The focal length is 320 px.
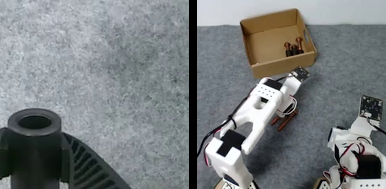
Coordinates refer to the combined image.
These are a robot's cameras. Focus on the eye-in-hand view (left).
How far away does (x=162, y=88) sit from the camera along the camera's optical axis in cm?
21.9

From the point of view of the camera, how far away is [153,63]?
221 millimetres

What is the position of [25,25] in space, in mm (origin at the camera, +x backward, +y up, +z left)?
(-225, 49, 48)

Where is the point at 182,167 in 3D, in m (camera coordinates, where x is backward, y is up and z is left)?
(-0.215, -0.046, -0.055)

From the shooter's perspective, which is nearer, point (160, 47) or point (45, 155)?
point (45, 155)

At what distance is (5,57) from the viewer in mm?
224

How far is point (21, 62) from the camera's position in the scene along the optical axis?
0.22 m

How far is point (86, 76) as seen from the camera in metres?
0.22

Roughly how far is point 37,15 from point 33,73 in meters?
0.04

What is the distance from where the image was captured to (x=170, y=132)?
0.22 m

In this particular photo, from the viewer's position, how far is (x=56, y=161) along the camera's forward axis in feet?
0.40

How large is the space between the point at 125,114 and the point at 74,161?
4.30 inches

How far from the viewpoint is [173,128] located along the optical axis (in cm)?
21.7

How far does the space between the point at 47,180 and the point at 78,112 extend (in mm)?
99

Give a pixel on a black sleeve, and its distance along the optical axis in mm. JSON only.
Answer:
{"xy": [34, 184], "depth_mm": 121}

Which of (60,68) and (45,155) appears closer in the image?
(45,155)
